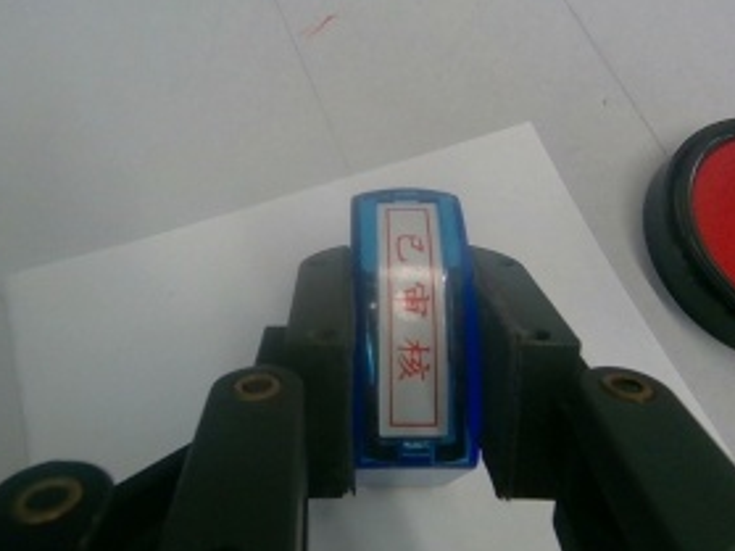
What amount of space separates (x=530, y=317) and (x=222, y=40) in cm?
13.7

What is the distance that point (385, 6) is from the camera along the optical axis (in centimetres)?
18.2

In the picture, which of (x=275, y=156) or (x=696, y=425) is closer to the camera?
(x=696, y=425)

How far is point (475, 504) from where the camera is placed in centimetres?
13.1

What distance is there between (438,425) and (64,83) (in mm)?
147

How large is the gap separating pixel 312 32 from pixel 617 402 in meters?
0.148

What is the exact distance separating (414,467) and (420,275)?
0.029m

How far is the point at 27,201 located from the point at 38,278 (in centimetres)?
2.3

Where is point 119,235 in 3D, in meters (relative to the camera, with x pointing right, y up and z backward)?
(-0.064, 0.010, -0.146)

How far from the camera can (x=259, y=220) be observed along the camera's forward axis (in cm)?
15.1

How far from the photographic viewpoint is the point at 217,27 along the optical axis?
0.568ft

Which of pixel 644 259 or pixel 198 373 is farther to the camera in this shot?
pixel 644 259

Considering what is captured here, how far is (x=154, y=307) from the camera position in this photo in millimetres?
141

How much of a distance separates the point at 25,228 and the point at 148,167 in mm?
35

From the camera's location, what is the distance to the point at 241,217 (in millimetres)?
151

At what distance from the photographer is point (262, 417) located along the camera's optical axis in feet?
0.210

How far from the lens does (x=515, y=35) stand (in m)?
0.183

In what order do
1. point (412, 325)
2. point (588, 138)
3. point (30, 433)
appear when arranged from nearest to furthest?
point (412, 325), point (30, 433), point (588, 138)

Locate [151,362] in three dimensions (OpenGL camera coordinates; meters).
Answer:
(-0.052, -0.021, -0.136)

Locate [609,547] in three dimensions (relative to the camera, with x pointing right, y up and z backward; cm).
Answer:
(2.6, -2.9, -6.3)

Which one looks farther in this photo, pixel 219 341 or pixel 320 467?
pixel 219 341

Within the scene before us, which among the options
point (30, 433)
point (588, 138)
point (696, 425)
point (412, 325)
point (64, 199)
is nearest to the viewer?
point (696, 425)

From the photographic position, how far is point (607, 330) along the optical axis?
5.88 inches
